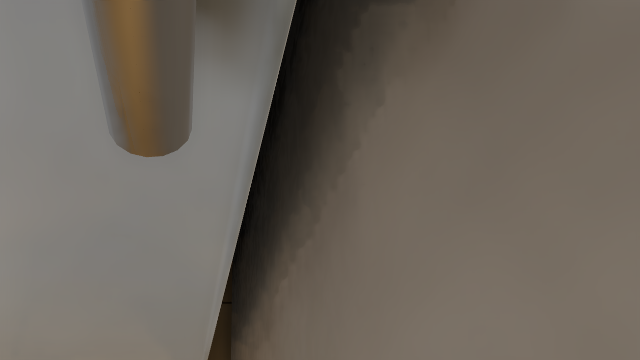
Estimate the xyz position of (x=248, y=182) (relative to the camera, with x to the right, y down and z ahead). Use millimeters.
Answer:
(-42, 1, 243)

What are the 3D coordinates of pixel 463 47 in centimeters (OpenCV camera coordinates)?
(5.4, -5.0, 15.8)

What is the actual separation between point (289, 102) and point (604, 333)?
1.352 ft

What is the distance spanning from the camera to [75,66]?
0.522ft

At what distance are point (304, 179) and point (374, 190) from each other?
16.1cm

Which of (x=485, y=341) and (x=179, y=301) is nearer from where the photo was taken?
(x=485, y=341)

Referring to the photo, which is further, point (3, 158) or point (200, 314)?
point (200, 314)

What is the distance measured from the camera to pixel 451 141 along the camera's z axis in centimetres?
16.1

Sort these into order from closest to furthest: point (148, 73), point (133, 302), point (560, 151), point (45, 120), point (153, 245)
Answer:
point (148, 73) → point (560, 151) → point (45, 120) → point (153, 245) → point (133, 302)

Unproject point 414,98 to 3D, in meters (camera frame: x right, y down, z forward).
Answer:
(0.044, -0.038, 0.192)

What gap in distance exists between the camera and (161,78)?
0.092 metres

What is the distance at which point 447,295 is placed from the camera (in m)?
0.157

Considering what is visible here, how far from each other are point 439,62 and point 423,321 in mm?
107

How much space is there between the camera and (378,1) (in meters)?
0.241

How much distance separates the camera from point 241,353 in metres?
0.752

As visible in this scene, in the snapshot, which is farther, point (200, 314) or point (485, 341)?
point (200, 314)

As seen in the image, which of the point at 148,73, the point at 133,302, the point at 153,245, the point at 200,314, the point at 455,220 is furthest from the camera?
the point at 200,314

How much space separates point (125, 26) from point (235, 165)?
0.474ft

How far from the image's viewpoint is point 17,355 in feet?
1.616

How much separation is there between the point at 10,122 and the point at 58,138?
0.061 feet

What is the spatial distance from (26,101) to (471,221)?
18.1 cm

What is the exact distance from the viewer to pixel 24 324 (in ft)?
1.320

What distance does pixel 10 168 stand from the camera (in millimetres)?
206
